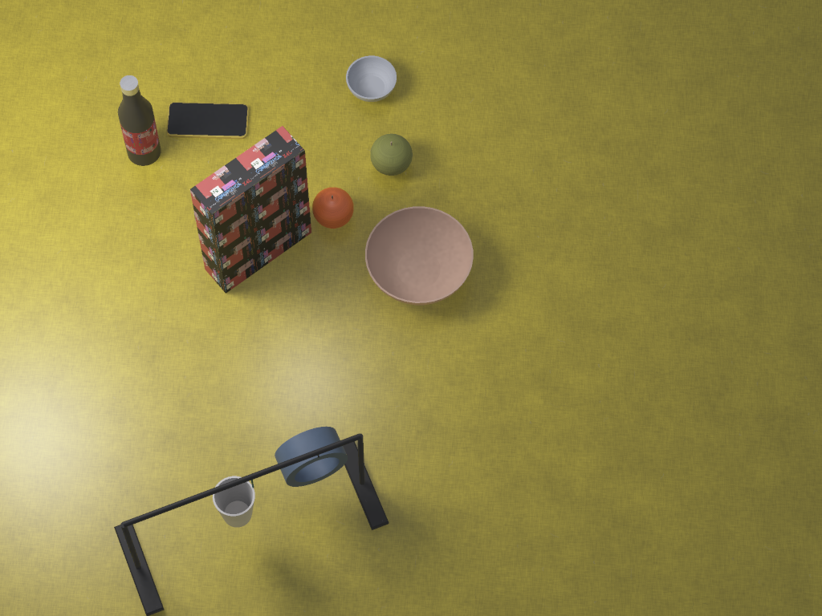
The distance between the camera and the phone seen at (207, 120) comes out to 372 cm.
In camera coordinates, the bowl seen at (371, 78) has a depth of 377 cm.
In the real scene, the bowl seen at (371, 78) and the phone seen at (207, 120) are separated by 31 cm, point to point.
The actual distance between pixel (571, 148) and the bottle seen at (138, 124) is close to 76 cm.
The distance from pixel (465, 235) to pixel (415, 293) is 13 cm.
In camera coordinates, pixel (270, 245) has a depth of 356 cm.
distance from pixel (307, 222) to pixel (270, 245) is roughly 8 cm
